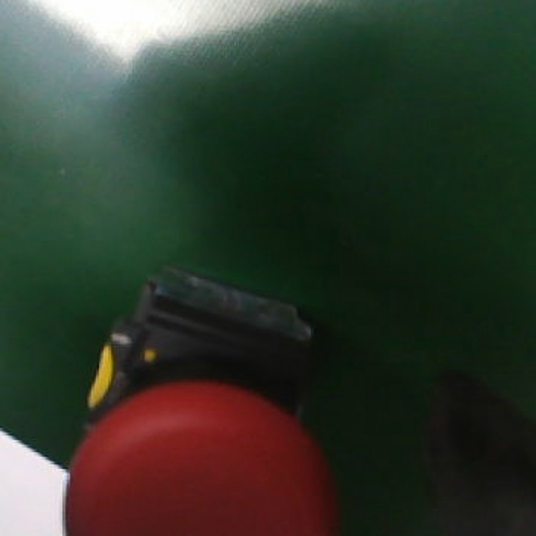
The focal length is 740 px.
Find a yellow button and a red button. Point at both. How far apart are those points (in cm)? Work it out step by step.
Yellow button: at (105, 373), depth ≈ 12.6 cm
Red button: at (203, 503), depth ≈ 9.6 cm
Difference across the image ≈ 2.0 cm
Depth difference = 12.6 − 9.6 = 3.0 cm
Distance = √(difference across the image² + depth difference²) = √(2.0² + 3.0²) = 3.6 cm
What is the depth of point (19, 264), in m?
0.169
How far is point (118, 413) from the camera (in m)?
0.102
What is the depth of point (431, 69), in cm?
15.7
